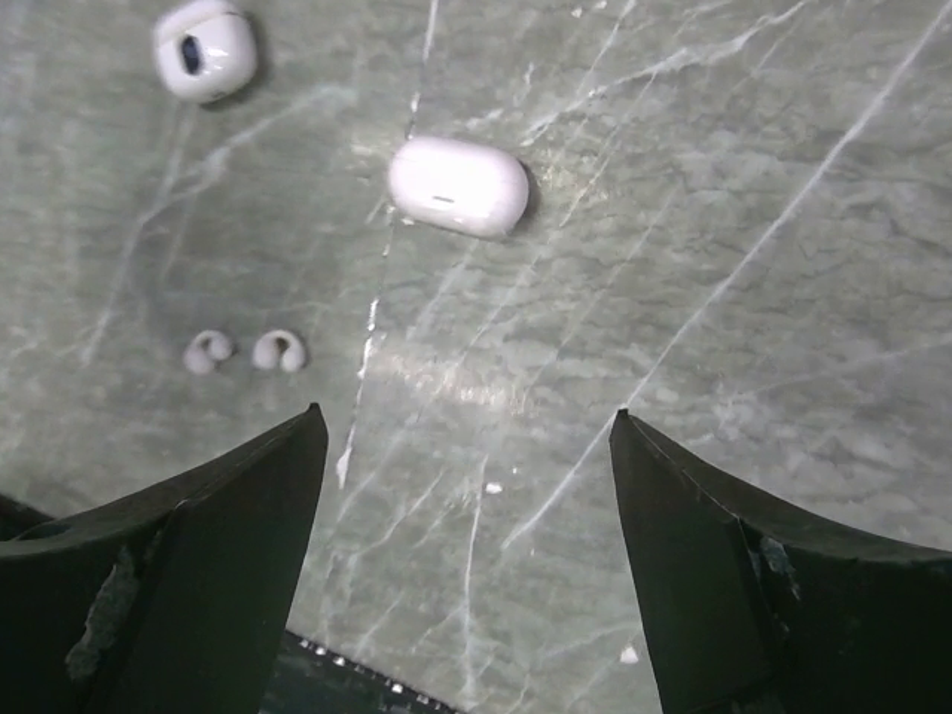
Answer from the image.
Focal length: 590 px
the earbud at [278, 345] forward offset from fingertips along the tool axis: 12.8 centimetres.
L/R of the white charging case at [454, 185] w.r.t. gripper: Left.
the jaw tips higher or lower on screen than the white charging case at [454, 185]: Lower.
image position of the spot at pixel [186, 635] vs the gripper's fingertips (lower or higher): Lower.
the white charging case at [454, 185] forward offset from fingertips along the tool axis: 14.2 centimetres.
